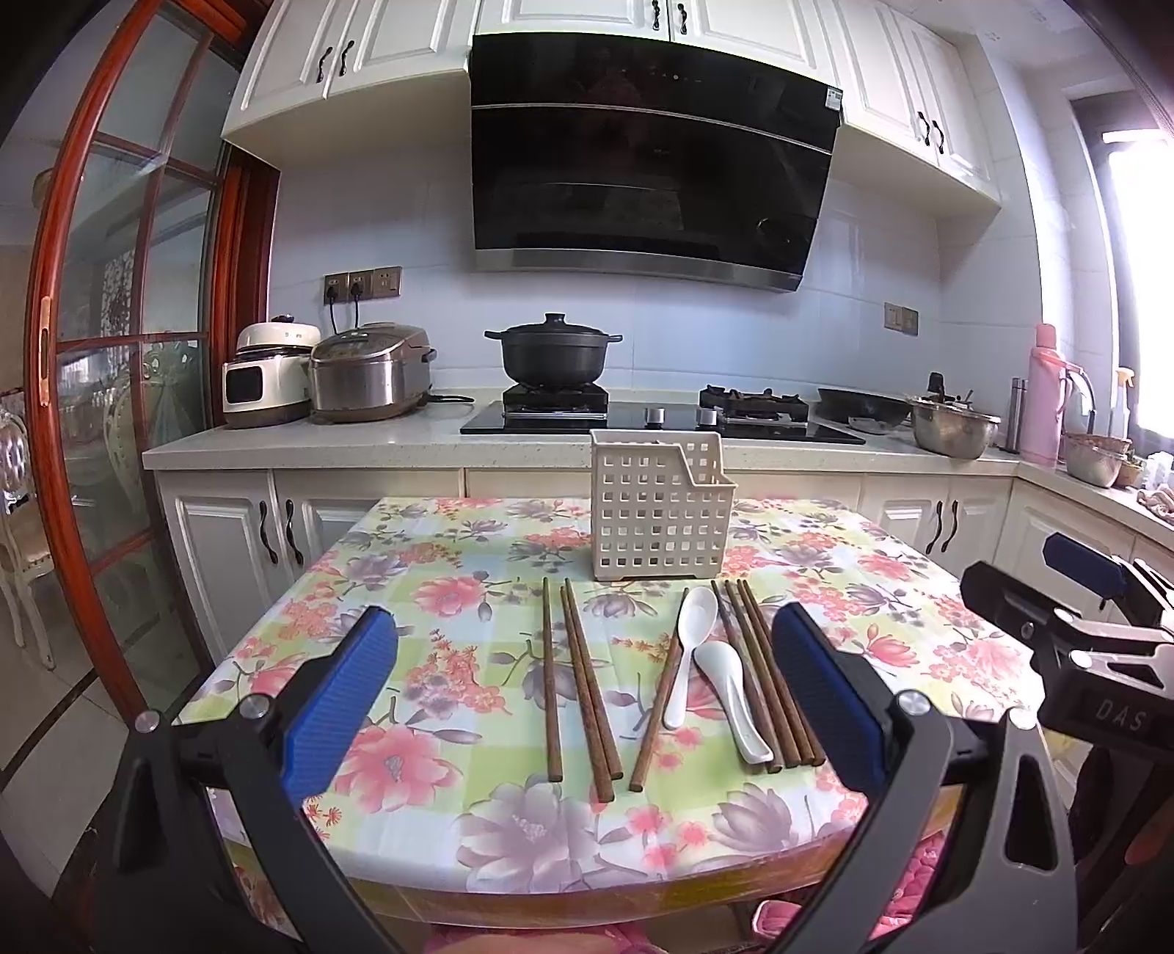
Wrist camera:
Give your best guess for how wide the cream perforated utensil holder is. In cm, please. Just the number. 14.6
Point to a black pot. 555,352
